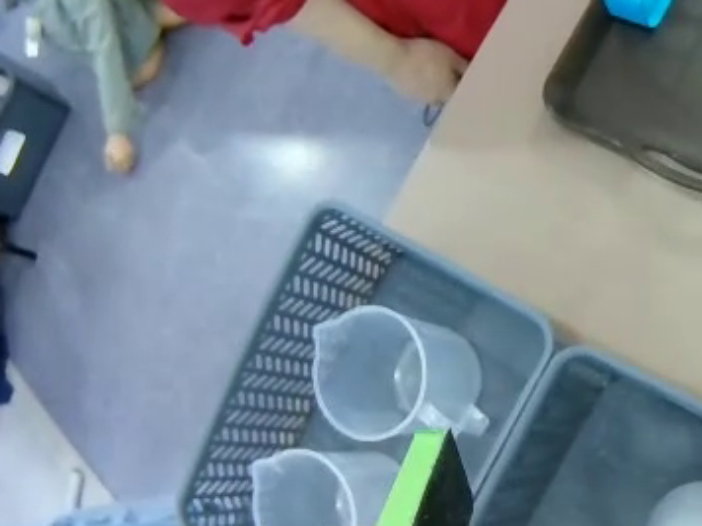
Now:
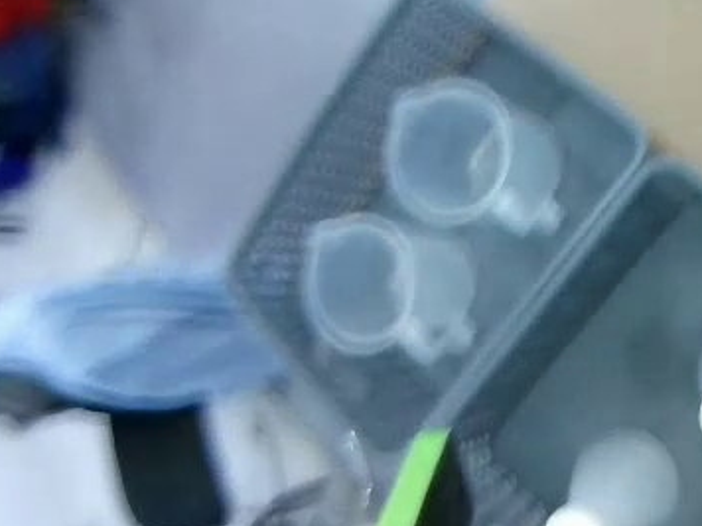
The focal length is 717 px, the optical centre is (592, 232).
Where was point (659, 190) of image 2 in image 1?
[574, 377]
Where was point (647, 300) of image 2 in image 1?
[586, 483]
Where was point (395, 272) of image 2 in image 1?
[338, 491]
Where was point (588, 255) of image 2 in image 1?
[516, 451]
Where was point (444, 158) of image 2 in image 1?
[366, 377]
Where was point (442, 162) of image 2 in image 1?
[365, 381]
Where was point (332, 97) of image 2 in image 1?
[251, 330]
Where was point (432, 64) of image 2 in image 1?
[343, 286]
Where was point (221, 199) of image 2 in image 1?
[163, 434]
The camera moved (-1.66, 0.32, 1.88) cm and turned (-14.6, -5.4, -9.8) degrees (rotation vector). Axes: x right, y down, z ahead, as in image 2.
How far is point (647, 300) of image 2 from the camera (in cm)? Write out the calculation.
Same point in image 1: (586, 483)
Lens distortion: too large to triangulate
Depth by eye: about 55.0 cm
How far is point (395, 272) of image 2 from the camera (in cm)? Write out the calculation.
Same point in image 1: (338, 491)
Lens distortion: too large to triangulate
Depth by eye: about 60.9 cm
